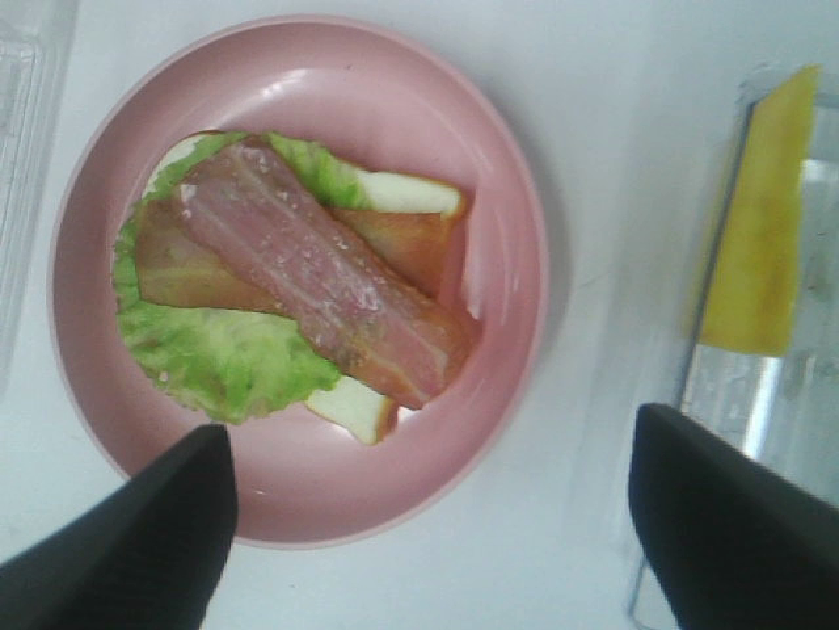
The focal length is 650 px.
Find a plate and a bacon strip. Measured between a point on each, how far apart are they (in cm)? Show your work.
Plate: pixel (348, 84), depth: about 27.7 cm
Bacon strip: pixel (243, 206), depth: about 25.8 cm
Difference across the image: about 6.6 cm
Depth difference = 27.7 - 25.8 = 1.9 cm
Straight-line distance = sqrt(difference across the image^2 + depth difference^2) = sqrt(6.6^2 + 1.9^2) = 6.9 cm
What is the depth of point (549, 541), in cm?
27.5
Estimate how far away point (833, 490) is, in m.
0.26
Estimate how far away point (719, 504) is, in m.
0.09
